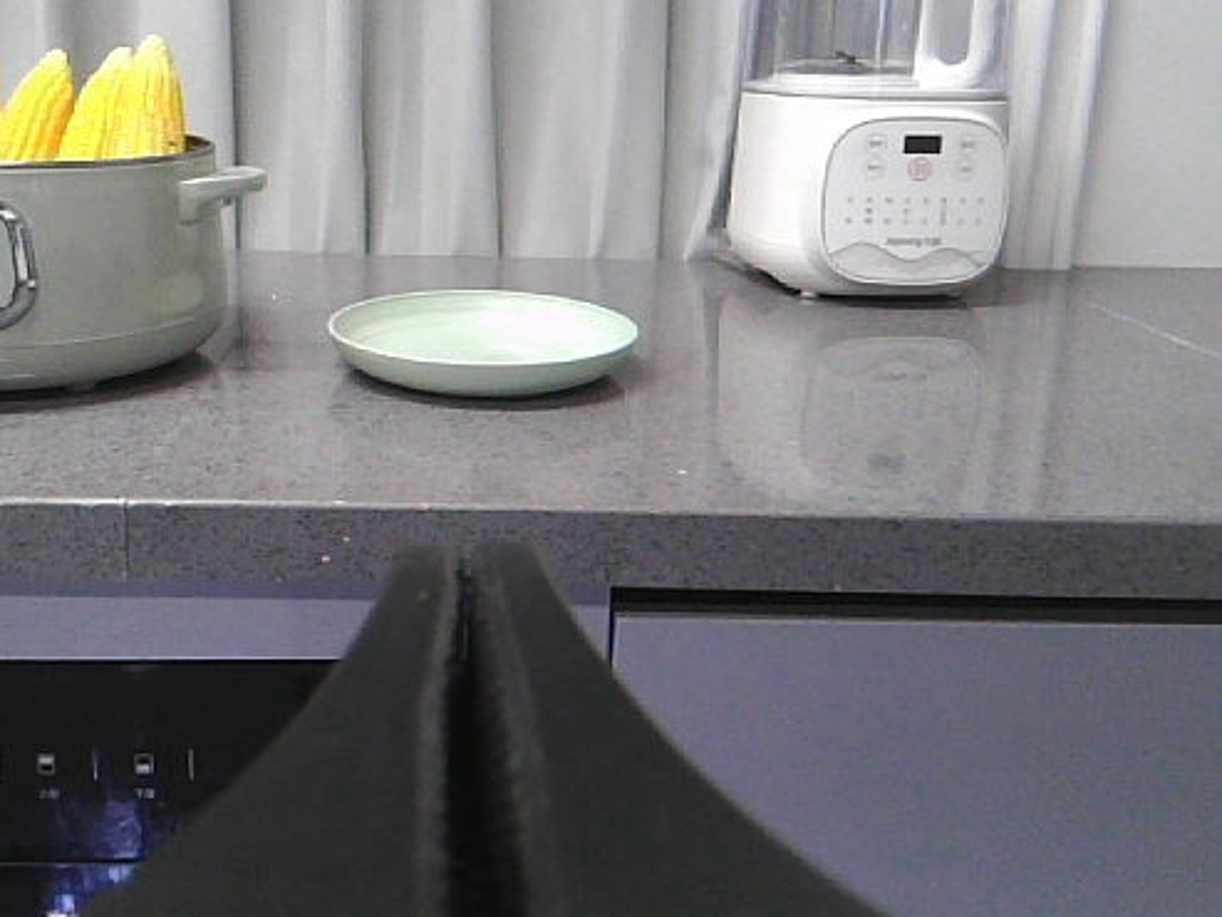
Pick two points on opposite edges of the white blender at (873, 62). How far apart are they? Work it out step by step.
Physical size ≈ 22.9 cm
Endpoints: (747, 55), (1004, 71)
Size in the image = √((1004 - 747)² + (71 - 55)²) = 257 px
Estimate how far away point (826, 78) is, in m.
1.006
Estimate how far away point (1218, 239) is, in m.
1.219
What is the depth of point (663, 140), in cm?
117.1
